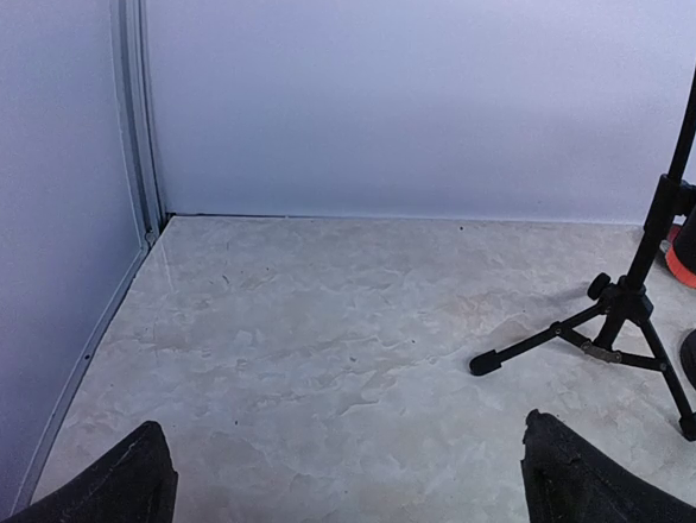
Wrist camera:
1. fingertips to the black microphone located at column 693, row 258 under 3.8 in? (yes/no)
No.
2. left or right of the jaws: the tripod located at column 624, row 302
Should be right.
3. How much approach distance remains between the fingertips and the tripod located at column 624, row 302?
I'd say 5.4 in.
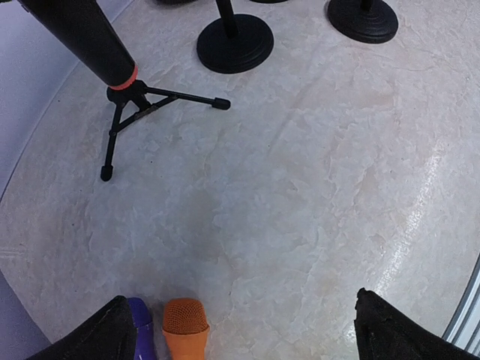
4. fingertips to the tripod stand located at column 136, row 93 under 20 in? (yes/no)
Yes.
5. left or right of the jaws: the round-based stand located at column 369, row 22
Should be right.
6. How much approach distance remains between the fingertips and the round-based stand located at column 369, row 22?
I'd say 12.2 in.
